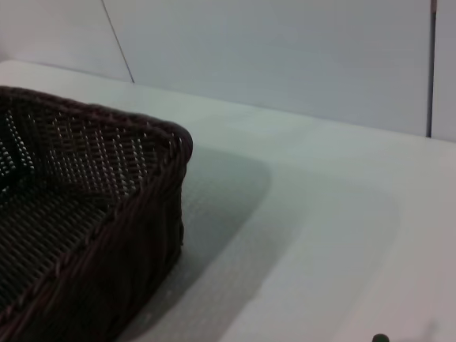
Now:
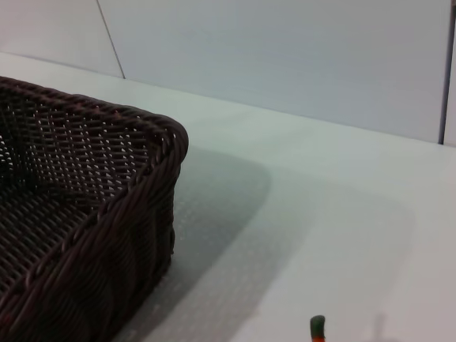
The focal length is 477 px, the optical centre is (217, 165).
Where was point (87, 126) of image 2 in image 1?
[102, 132]
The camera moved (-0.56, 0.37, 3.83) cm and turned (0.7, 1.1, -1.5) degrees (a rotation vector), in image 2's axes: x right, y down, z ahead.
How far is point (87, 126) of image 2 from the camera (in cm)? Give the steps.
Match in image 1: (102, 132)
Lens distortion: small
With the camera's turn undone = (102, 132) rotated by (-0.7, -1.1, 1.5) degrees = (93, 135)
Shift in y = 135 − 126 = 9 px, too small to triangulate
Depth ≈ 40.1 cm
